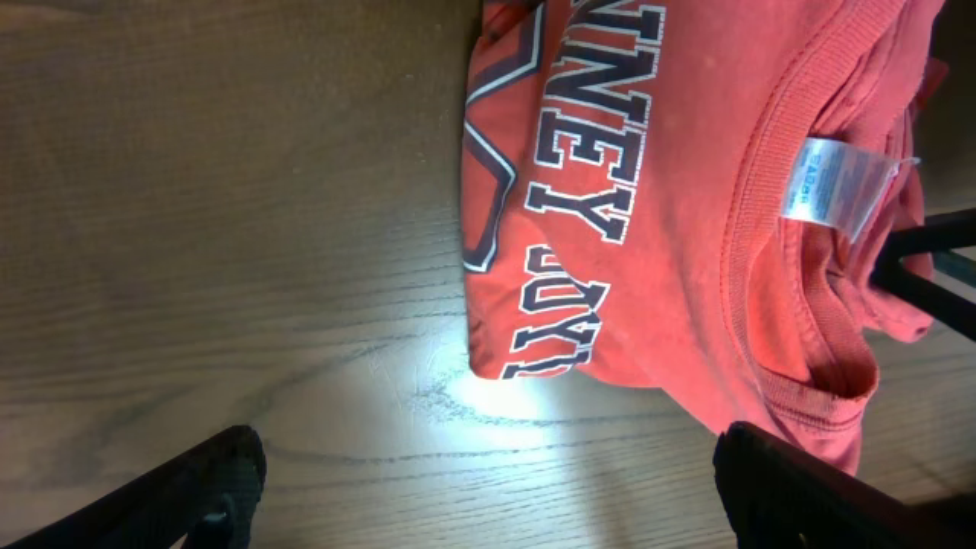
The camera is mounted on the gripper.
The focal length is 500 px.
**The red fabric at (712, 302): still ahead of the fingertips after they advance 130 millimetres in the direction they face? Return a boolean.**
False

**lateral delta fingertips to the red fabric
Report lengths in millimetres. No need to be exact.**
84 millimetres right

